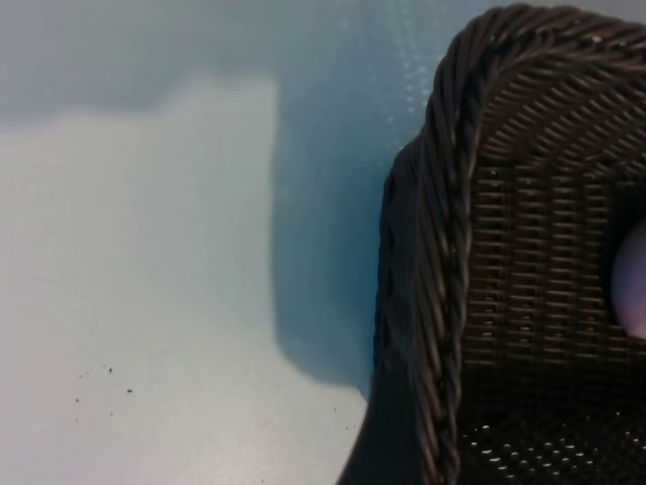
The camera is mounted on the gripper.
<question>Give me the depth of the spot at (490, 277). Round it. Use a full sentence.</question>
<answer>From where the picture was taken, the spot at (490, 277) is about 10 inches away.</answer>
<question>Do you think the spot at (284, 413) or the spot at (34, 420) is closer to the camera? Use a full sentence.</question>
<answer>From the camera's viewpoint, the closer of the spot at (284, 413) and the spot at (34, 420) is the spot at (34, 420).</answer>
<question>the depth at the spot at (149, 176)? Round it. Use a full sentence.</question>
<answer>The spot at (149, 176) has a depth from the camera of 8 inches.</answer>
<question>distance from camera to the spot at (398, 71)? Round it. Use a full sentence.</question>
<answer>In this image, the depth of the spot at (398, 71) is roughly 10 inches.</answer>
<question>Using depth, how far is the spot at (591, 385) from the spot at (398, 71)? Round it. Use a full sentence.</question>
<answer>Taking depth into account, the spot at (591, 385) and the spot at (398, 71) are 7 inches apart.</answer>
<question>What's the 3D distance the spot at (490, 277) to the spot at (284, 413)? Round it. Use a full sentence.</question>
<answer>In the real scene, the spot at (490, 277) and the spot at (284, 413) are separated by 5 inches, point to point.</answer>
<question>If I drew a straight line from the spot at (34, 420) to the spot at (519, 459), how long would it be? Round it. Use a full sentence.</question>
<answer>Between the spot at (34, 420) and the spot at (519, 459), the distance is 8 inches.</answer>
